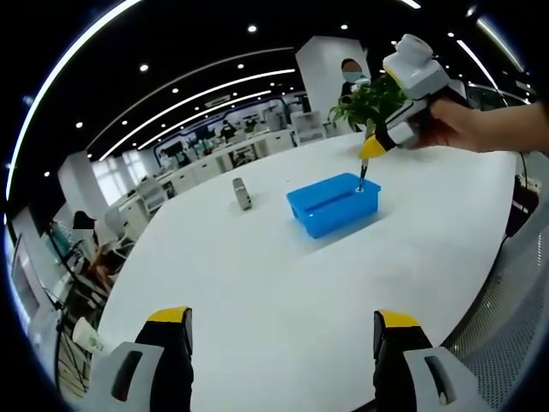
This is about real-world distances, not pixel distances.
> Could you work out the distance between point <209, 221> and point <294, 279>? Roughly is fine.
36 cm.
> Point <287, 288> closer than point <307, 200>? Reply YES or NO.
YES.
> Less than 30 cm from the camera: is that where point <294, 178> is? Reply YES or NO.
NO.
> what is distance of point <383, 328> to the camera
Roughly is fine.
7 cm.
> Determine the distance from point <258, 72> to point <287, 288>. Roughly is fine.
509 cm.
